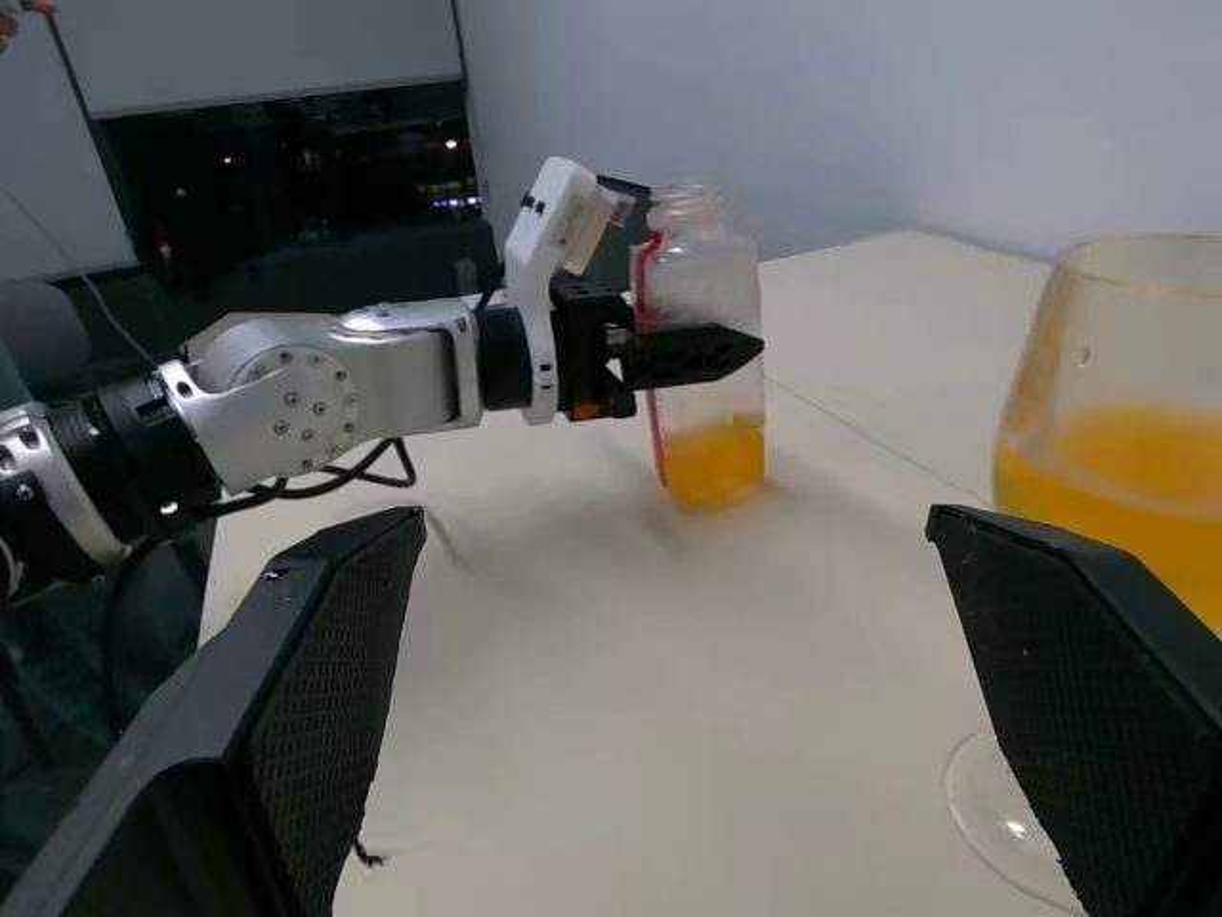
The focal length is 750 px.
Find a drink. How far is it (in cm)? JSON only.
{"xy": [715, 463], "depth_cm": 38.9}
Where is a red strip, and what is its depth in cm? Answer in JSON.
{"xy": [652, 247], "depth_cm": 34.3}
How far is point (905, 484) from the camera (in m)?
0.400
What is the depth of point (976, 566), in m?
0.091
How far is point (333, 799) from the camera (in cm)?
7.0
